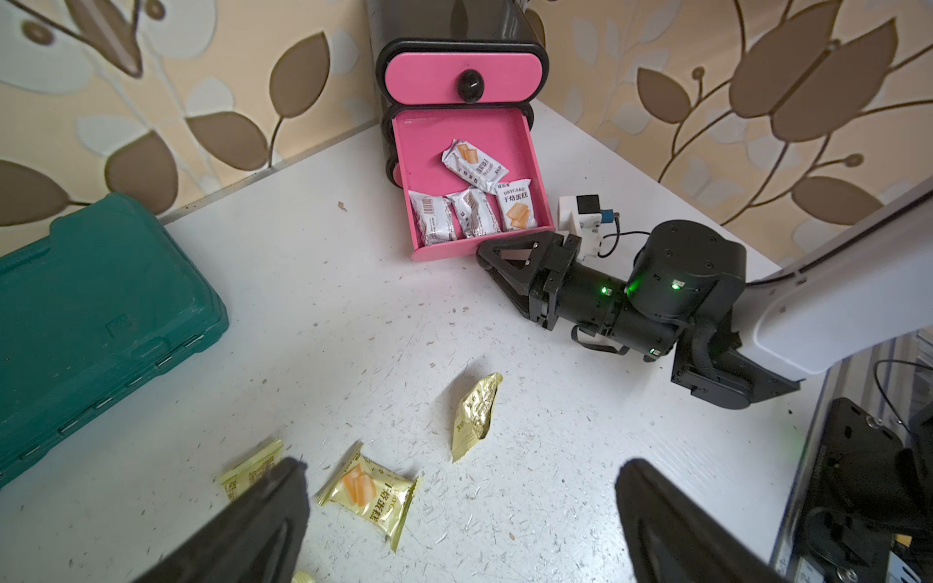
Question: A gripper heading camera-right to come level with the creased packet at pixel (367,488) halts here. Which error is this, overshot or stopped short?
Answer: overshot

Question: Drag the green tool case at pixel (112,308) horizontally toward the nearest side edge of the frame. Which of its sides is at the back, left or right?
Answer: right

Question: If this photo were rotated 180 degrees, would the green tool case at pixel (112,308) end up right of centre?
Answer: yes

